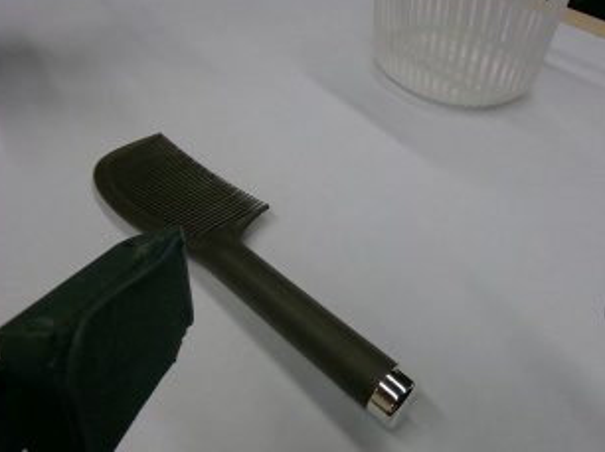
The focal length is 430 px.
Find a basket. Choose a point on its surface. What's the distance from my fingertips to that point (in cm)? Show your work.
Where the fingertips would meet: pixel (395, 239), depth ≈ 11.2 cm
Basket: pixel (465, 30), depth ≈ 25.5 cm
Ahead = object depth - fingertip depth = 25.5 - 11.2 = 14.3 cm
Right of the fingertips ≈ 5.3 cm
Down from the fingertips ≈ -11.6 cm
Total distance = sqrt(ahead^2 + right^2 + down^2) = sqrt(14.3^2 + 5.3^2 + (-11.6)^2) = 19.2 cm
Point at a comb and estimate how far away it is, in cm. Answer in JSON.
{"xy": [159, 188], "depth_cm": 22.5}
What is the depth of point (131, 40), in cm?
36.3
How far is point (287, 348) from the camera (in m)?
0.17
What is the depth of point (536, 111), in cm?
29.7
